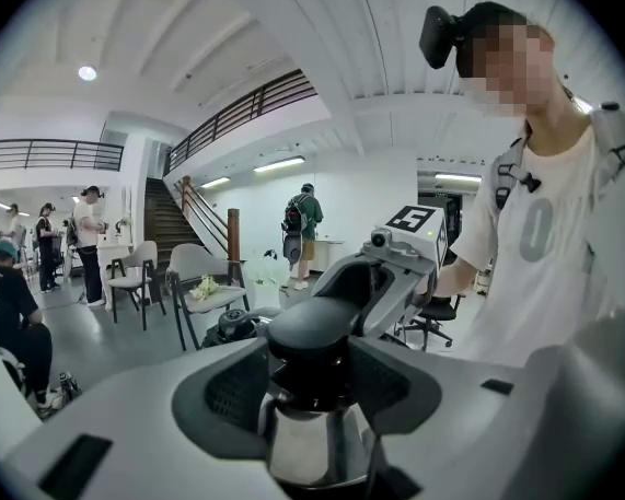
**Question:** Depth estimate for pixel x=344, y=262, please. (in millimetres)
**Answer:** 221 millimetres

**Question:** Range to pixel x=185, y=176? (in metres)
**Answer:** 3.396 metres

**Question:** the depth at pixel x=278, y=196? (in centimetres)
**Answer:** 366.3 centimetres

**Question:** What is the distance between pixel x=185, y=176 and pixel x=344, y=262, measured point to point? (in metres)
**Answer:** 4.934 metres

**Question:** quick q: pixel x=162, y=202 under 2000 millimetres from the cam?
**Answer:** no

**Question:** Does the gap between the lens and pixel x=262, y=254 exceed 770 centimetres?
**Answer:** no

